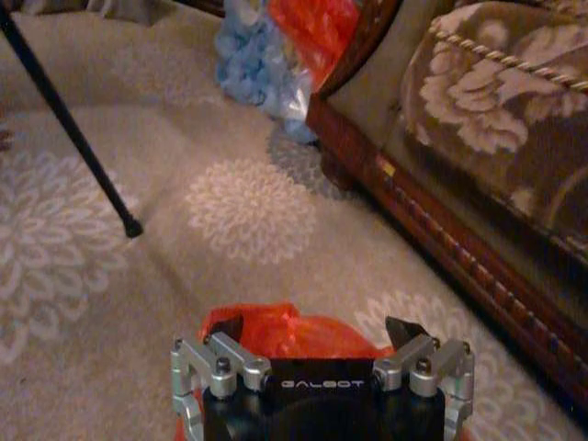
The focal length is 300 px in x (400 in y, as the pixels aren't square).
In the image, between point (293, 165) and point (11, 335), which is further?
point (293, 165)

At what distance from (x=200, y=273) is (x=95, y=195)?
282mm

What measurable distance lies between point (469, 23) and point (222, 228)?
578mm

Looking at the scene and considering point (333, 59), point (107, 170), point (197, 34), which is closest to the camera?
point (107, 170)

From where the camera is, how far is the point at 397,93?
0.69 meters

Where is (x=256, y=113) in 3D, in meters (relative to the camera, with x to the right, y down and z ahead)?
(-0.150, -0.317, 1.108)

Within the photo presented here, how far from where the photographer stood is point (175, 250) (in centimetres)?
62.7

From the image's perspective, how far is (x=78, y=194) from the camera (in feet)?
2.12

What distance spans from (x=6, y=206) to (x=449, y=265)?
0.92 meters

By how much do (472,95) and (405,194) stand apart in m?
0.24

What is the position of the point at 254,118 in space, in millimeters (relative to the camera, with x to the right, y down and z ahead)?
(-155, -292, 1073)

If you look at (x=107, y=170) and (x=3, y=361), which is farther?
(x=107, y=170)

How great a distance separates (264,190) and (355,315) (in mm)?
361

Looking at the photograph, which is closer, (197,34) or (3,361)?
(3,361)

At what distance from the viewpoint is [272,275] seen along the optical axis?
65.5 cm

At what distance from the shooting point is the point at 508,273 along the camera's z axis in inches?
23.12

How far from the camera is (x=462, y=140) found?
52.6 cm

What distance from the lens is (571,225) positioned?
0.43 meters

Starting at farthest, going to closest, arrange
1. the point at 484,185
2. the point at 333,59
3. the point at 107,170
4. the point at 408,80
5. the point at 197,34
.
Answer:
the point at 197,34
the point at 333,59
the point at 107,170
the point at 408,80
the point at 484,185

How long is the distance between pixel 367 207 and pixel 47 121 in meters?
0.87

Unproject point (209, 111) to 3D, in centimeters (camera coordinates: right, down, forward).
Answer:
(-30.1, -29.7, 101.9)

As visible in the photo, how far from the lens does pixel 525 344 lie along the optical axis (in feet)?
1.90

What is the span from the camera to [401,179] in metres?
0.72
